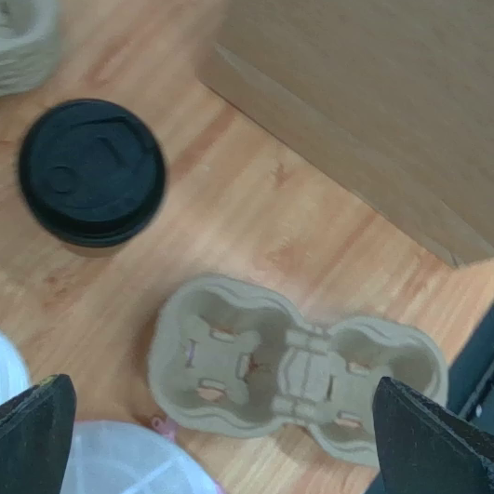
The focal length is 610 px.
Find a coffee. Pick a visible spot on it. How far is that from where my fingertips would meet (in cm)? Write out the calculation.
Where the fingertips would meet: pixel (224, 397), depth ≈ 14.9 cm
Coffee: pixel (91, 170), depth ≈ 34.6 cm
Ahead = object depth - fingertip depth = 34.6 - 14.9 = 19.7 cm
Right of the fingertips ≈ -7.7 cm
Down from the fingertips ≈ -10.5 cm
Distance = √(ahead² + right² + down²) = √(19.7² + (-7.7)² + (-10.5)²) = 23.6 cm
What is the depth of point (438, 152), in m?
0.38
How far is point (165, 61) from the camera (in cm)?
47.9
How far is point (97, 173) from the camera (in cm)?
34.7
